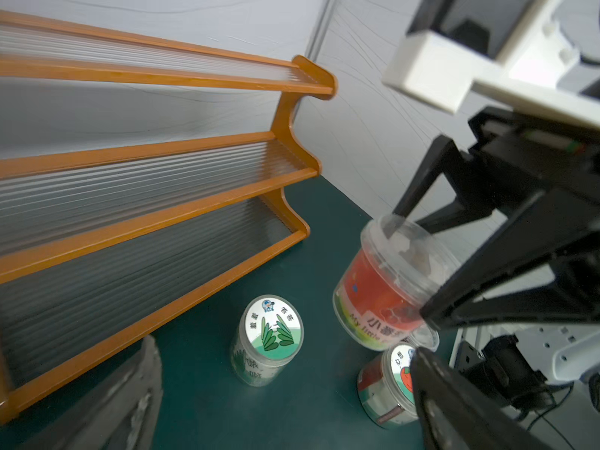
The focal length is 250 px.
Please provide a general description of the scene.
A tiered rack with orange-brown edges and ribbed panels stands on a dark green surface, with no items on its visible tiers. To its right are small cylindrical containers with printed labels, and a black robotic hand is holding a clear-lidded container with a red label. Pale sheeting forms the background.

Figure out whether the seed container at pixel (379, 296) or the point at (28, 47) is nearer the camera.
The seed container at pixel (379, 296)

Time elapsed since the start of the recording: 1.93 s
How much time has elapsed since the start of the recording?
The elapsed time is 1.93 seconds.

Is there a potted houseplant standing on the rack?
No, there is not.

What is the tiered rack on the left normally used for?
Storing or displaying items.

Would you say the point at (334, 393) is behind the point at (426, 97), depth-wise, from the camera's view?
Yes

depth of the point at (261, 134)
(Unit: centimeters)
52 centimeters

